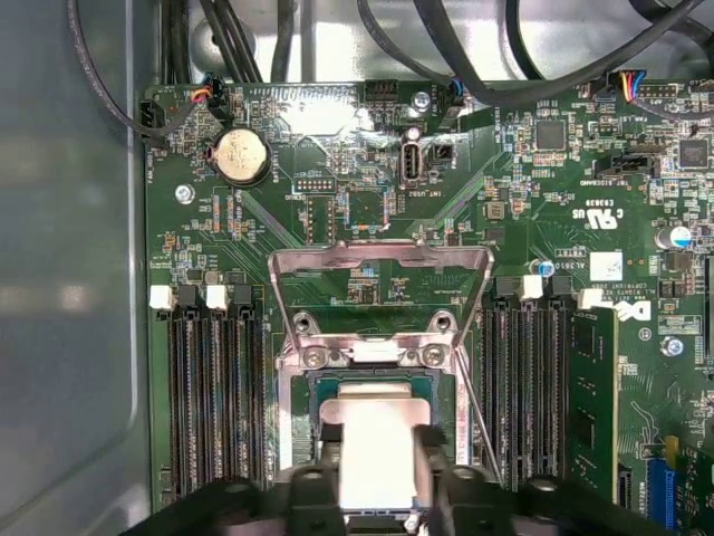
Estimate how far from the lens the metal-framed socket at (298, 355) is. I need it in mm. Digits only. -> 173
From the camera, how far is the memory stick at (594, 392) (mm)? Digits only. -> 155
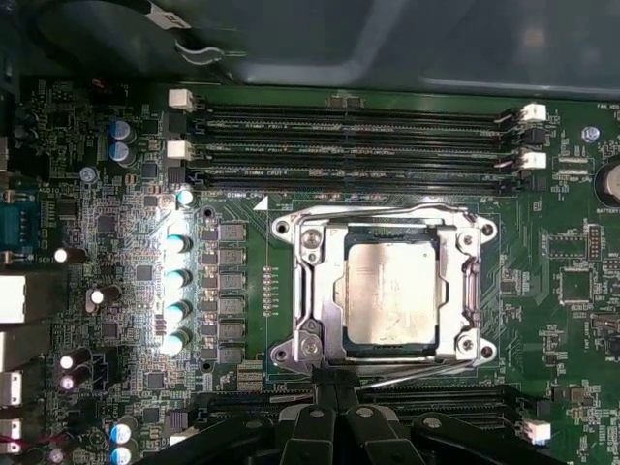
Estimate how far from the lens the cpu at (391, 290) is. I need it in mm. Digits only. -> 167
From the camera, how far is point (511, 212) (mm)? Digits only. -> 180
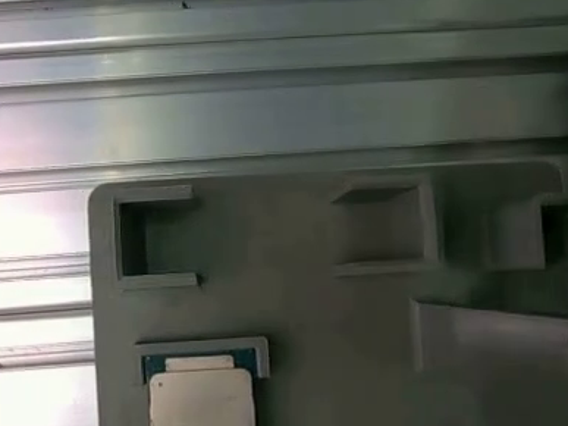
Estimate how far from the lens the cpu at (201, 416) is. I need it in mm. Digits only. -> 234
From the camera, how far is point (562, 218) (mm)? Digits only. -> 254
